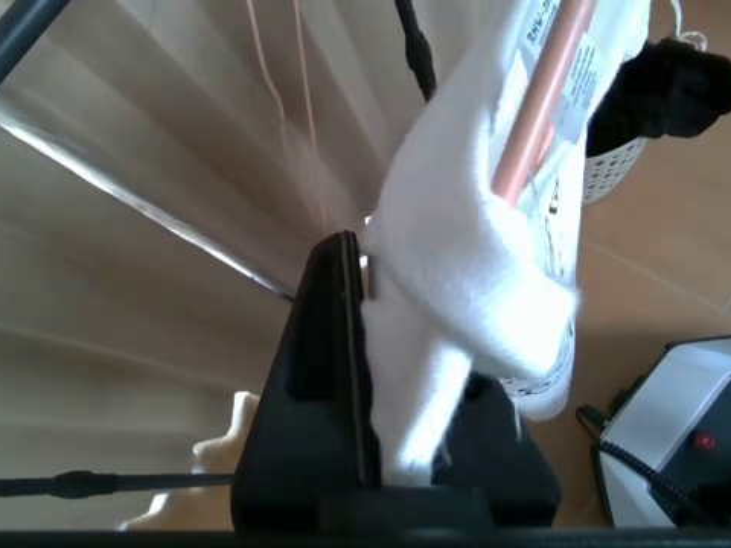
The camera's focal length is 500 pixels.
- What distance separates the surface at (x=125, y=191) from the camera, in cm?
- Roughly 74.3 cm
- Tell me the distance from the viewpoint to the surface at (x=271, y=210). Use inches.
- Roughly 41.9 in
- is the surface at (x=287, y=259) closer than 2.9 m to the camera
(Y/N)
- Y
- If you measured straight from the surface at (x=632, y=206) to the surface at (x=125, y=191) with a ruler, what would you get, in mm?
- Roughly 1230 mm
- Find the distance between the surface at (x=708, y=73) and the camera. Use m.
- Roughly 1.051 m
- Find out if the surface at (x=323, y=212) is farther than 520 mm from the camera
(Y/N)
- Y
